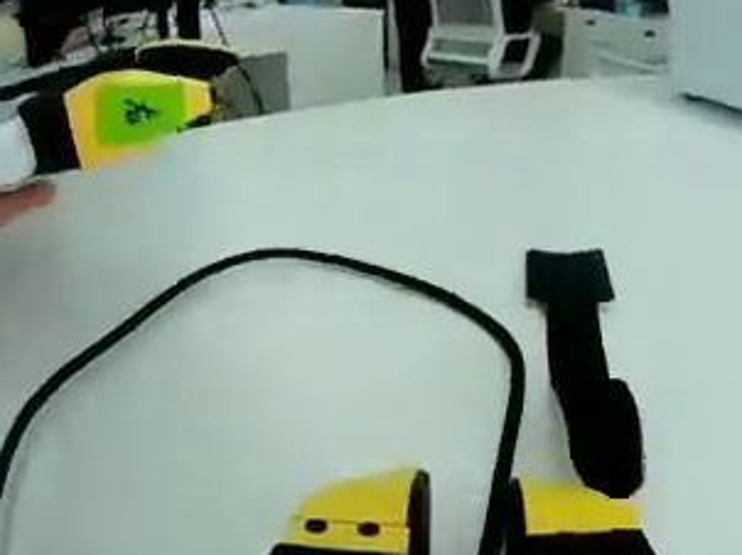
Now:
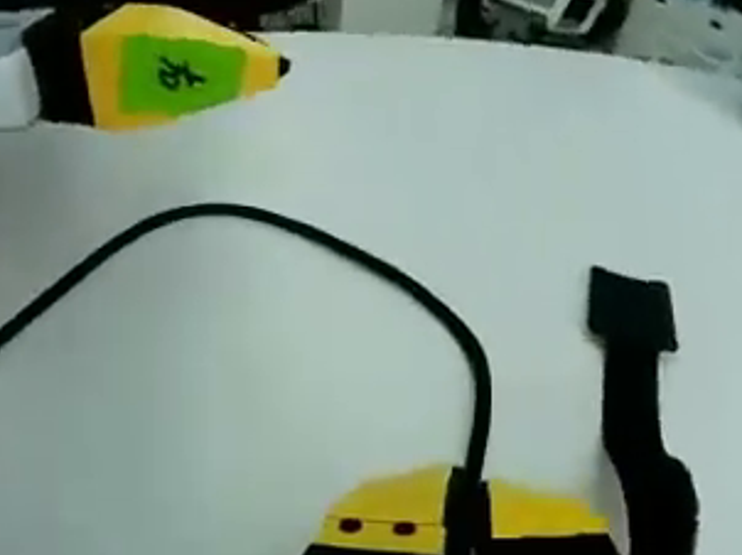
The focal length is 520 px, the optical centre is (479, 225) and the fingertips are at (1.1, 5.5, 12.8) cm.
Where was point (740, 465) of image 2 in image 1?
[710, 390]
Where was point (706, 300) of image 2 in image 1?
[650, 259]
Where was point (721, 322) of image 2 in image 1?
[667, 274]
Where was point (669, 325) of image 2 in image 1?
[604, 281]
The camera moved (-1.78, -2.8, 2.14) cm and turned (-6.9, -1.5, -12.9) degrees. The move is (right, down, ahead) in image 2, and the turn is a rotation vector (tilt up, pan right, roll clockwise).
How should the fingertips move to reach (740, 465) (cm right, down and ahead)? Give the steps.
Same point in image 1: (710, 390)
Lens distortion: too large to triangulate
Depth ≈ 14.3 cm
Right of the camera ≈ 8.6 cm
Down from the camera ≈ 7.9 cm
From the fingertips = (right, down, depth) - fingertips = (8.6, 7.9, 14.3) - (1.1, 5.5, 12.8) = (7.5, 2.4, 1.5) cm
Between the fingers? no
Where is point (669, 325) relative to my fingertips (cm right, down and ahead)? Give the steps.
Same point in image 1: (604, 281)
Lens distortion: small
Corrected for the turn = (604, 281) rotated by (6.9, 1.5, 12.9) degrees = (609, 247)
Parallax in y = 247 - 325 = -78 px
Pixels from centre = 247 - 225 = 22 px
Depth = (focal length · move down - pixels from centre · move ahead) / parallax = (520 · (-2.8) - 22 · 2.14) / (-78) = (-1456 - 47.08) / (-78) = -1503.08 / (-78) = 19.3 cm
Right of the camera ≈ 7.5 cm
Down from the camera ≈ 4.0 cm
From the fingertips = (right, down, depth) - fingertips = (7.5, 4.0, 19.3) - (1.1, 5.5, 12.8) = (6.4, -1.5, 6.5) cm
Between the fingers? no
